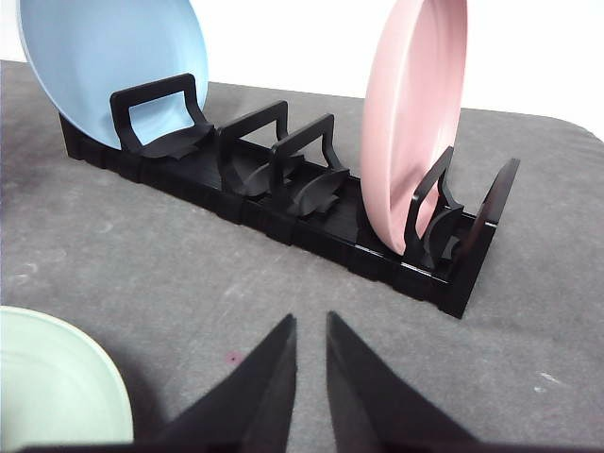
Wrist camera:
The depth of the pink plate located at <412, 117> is 36.4 cm.
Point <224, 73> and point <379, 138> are 52.6 cm apart.
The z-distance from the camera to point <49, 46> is 35.7 cm.
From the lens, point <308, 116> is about 60.6 cm away.
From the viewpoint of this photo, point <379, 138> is 23.5 cm away.
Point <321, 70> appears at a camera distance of 68.2 cm.
